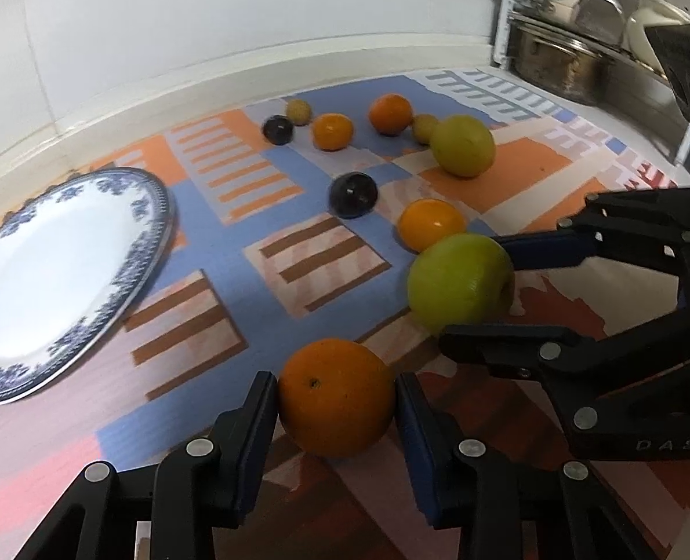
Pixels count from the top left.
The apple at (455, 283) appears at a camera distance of 13 centimetres.
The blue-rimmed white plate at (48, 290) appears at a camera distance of 18 centimetres.
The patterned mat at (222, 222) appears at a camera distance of 22 centimetres.
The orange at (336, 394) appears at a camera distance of 11 centimetres.
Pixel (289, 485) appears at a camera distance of 12 centimetres.
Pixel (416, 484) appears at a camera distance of 8 centimetres.
